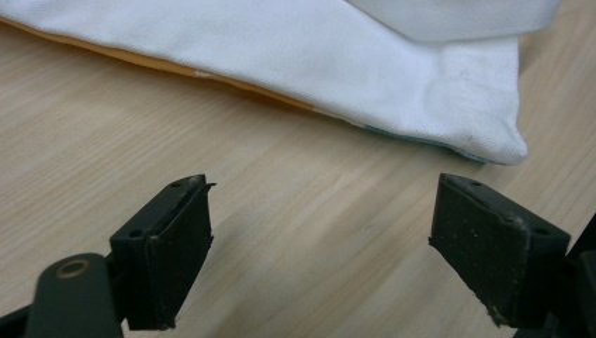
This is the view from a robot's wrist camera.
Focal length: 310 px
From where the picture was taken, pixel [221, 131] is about 0.161 m away.
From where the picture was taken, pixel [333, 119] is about 0.168 m away.
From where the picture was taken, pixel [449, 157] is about 0.162 m away.
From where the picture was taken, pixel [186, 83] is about 0.173 m away.
